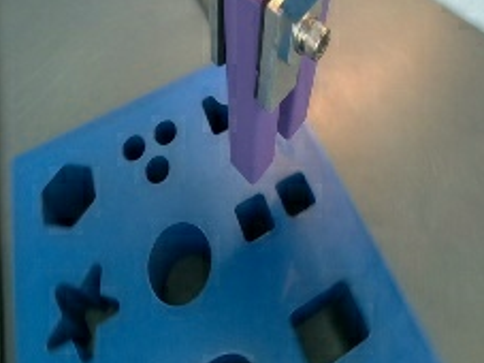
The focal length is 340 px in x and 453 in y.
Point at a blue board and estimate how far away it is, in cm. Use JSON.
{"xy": [297, 295], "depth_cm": 21.1}
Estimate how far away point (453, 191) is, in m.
0.290
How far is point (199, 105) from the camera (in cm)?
28.1
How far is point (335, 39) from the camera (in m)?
0.378
